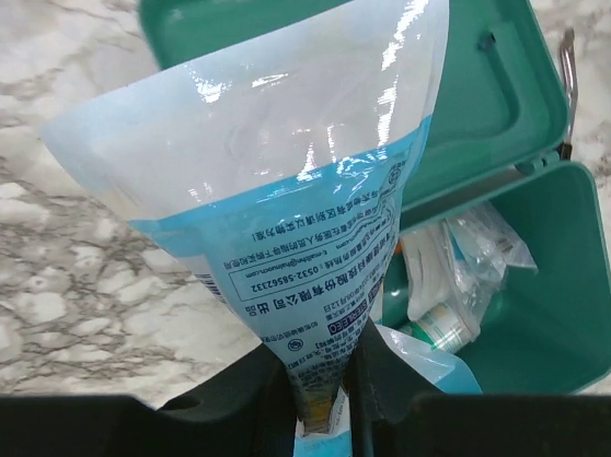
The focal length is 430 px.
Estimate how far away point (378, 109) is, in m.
0.085
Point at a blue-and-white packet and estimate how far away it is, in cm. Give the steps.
Location: (310, 219)
Edge pixels: (193, 271), (448, 35)
Span in the image = sqrt((448 - 193)^2 + (271 - 35)^2) = 347 px
True span: about 7.3 cm
Distance = focal length * true span / span in the image = 430 * 7.3 / 347 = 9.0 cm
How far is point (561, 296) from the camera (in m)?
0.326
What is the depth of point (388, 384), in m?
0.083
